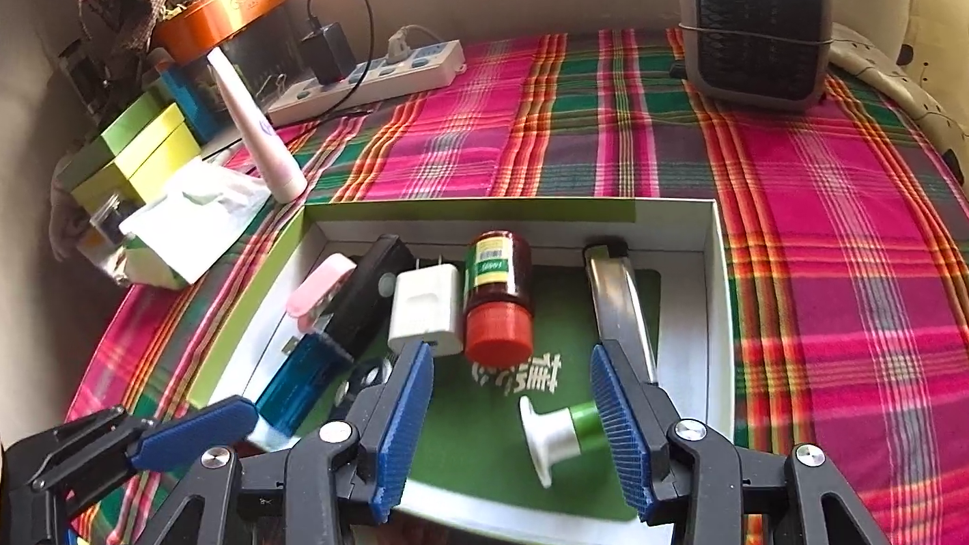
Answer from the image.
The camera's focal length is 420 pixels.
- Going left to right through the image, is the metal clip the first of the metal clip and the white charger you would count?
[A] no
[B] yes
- A
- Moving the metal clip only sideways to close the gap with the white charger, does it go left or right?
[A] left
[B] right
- A
